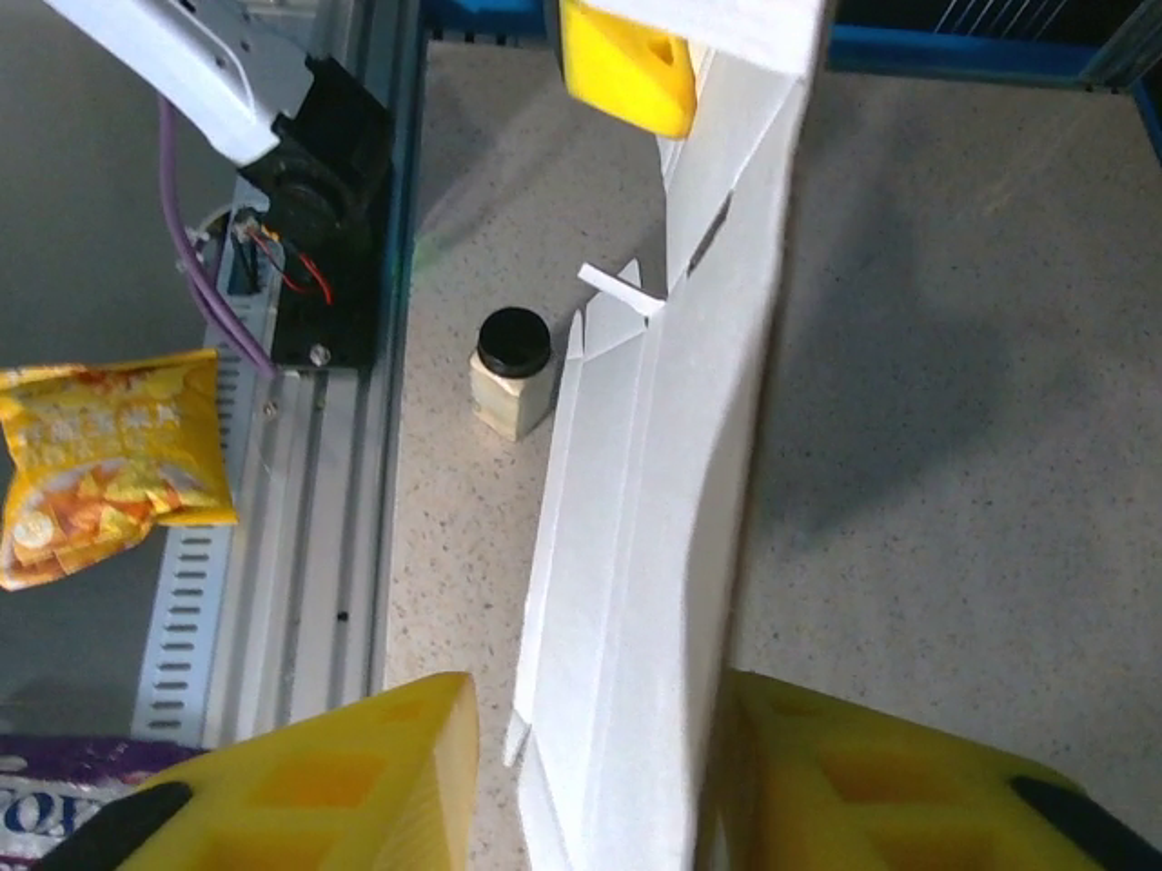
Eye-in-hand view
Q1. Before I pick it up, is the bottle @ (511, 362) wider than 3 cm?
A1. yep

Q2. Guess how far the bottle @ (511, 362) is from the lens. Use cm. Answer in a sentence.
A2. The bottle @ (511, 362) appears at a camera distance of 41.1 cm.

